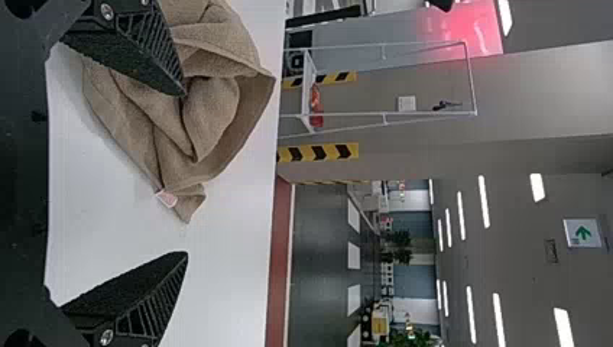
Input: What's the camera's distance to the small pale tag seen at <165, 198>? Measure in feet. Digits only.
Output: 1.2
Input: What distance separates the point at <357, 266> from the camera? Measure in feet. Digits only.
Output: 25.5
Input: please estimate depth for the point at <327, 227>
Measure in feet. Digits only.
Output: 16.0
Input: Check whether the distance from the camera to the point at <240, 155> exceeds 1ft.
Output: Yes
